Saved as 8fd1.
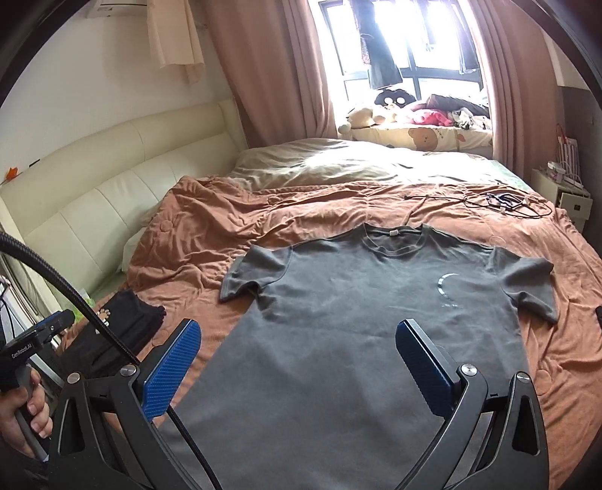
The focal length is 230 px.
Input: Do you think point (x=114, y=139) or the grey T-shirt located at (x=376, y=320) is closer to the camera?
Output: The grey T-shirt located at (x=376, y=320)
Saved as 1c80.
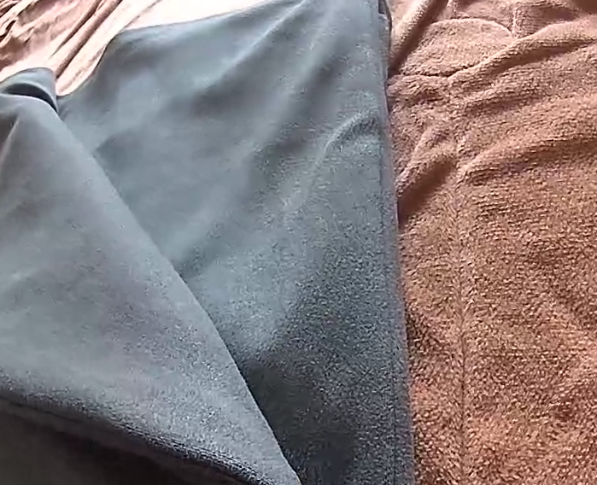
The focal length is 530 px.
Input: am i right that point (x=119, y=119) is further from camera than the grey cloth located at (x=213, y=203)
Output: Yes
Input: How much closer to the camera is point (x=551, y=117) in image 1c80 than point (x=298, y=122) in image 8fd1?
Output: 44.1 inches
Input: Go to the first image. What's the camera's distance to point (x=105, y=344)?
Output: Roughly 15.0 inches
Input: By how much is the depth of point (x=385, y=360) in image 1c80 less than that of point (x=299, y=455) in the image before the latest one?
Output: 2.5 inches
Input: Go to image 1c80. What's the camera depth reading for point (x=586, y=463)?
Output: Roughly 5.2 inches
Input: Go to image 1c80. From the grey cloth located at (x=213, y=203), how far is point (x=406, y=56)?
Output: Roughly 4.9 inches
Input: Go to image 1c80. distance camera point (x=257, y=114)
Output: Roughly 9.7 inches
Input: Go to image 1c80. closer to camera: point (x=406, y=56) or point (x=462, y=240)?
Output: Point (x=462, y=240)
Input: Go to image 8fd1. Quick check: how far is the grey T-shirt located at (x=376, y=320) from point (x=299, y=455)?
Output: Roughly 10.5 inches
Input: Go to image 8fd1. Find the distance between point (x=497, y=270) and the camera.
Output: Roughly 15.9 inches
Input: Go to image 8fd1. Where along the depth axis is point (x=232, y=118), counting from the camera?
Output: Roughly 56.8 inches
